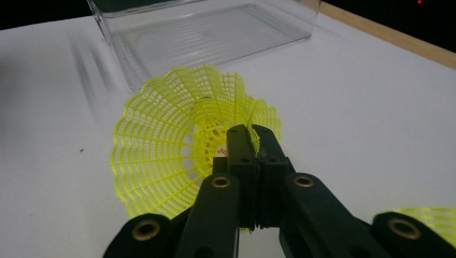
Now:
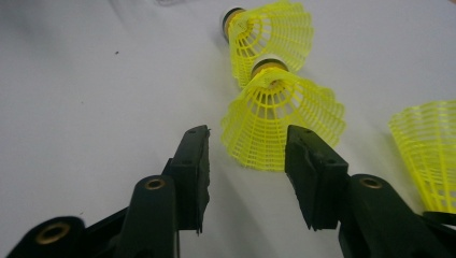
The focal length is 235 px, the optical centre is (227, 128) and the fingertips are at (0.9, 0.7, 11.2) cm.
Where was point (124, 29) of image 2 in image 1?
[94, 125]
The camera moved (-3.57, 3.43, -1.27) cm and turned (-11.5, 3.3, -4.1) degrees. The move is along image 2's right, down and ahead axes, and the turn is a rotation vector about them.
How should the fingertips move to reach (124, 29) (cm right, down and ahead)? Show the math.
Match in image 1: (94, 125)
Lens distortion: small
Corrected for the turn = (94, 125) rotated by (11.5, -3.3, 4.1) degrees = (74, 65)
Shift in x = 74 − 124 = -50 px
Pixels from centre = 74 − 227 = -153 px
Depth = (focal length × move right − pixels from centre × move ahead) ÷ shift = (235 × (-3.57) − (-153) × (-1.27)) ÷ (-50) = (-838.95 − 194.31) ÷ (-50) = -1033.26 ÷ (-50) = 20.7 cm
Right of the camera ≈ -9.2 cm
Down from the camera ≈ -8.8 cm
From the fingertips = (right, down, depth) − fingertips = (-9.2, -8.8, 20.7) − (0.9, 0.7, 11.2) = (-10.1, -9.5, 9.5) cm
Between the fingers? no
